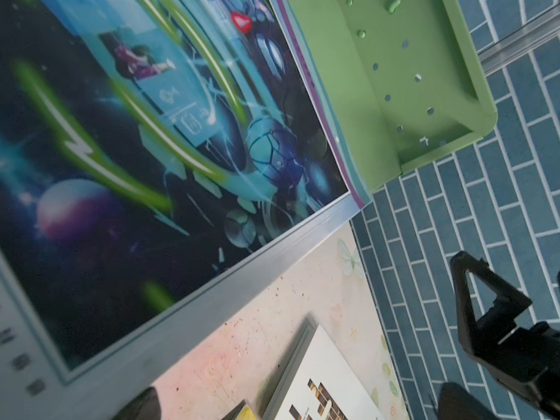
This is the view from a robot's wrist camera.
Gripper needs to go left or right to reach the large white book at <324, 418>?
right

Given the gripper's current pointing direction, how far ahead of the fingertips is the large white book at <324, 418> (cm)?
21.9 cm

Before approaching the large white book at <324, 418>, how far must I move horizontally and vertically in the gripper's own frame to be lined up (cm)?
4.0 cm right, 37.7 cm down

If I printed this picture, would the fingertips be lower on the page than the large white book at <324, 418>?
no

